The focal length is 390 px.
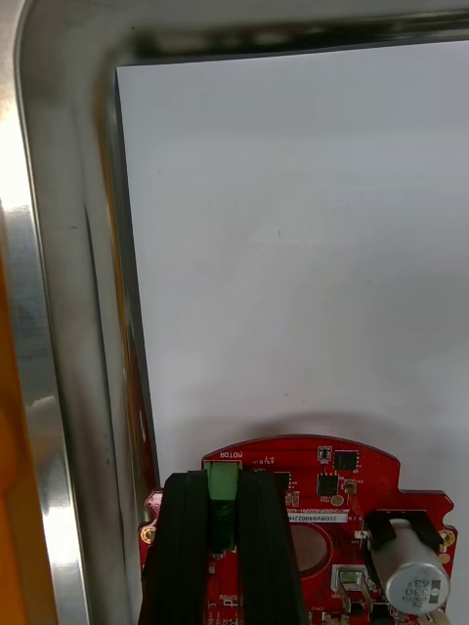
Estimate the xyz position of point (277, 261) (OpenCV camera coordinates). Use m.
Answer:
(0.016, -0.013, 0.118)

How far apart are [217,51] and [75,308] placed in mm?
82

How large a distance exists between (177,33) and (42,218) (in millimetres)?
61

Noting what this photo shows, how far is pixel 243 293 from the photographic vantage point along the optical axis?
0.121 metres

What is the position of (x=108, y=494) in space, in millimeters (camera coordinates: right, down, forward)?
(-37, 61, 120)

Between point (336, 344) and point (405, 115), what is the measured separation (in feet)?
0.230

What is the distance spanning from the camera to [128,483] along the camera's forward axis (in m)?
0.127

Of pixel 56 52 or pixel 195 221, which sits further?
pixel 195 221

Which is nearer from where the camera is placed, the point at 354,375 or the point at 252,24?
the point at 252,24

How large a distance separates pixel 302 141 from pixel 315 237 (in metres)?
0.028

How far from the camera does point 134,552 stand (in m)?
0.129

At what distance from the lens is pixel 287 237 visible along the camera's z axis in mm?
117

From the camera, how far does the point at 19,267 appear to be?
94 mm

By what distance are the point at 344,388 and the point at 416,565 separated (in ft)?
0.163

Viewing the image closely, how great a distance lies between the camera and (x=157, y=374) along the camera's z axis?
127 mm

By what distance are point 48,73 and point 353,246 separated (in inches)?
3.69

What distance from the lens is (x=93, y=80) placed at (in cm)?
10.4

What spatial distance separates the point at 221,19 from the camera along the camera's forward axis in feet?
0.322

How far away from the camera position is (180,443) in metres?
0.131

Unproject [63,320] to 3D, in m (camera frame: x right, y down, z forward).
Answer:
(-0.043, 0.005, 0.101)
